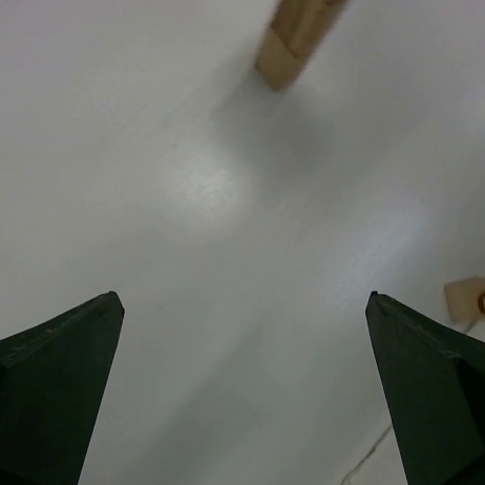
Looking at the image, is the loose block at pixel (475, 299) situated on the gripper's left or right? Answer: right
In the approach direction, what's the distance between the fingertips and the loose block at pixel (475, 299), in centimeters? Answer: 9.9 centimeters
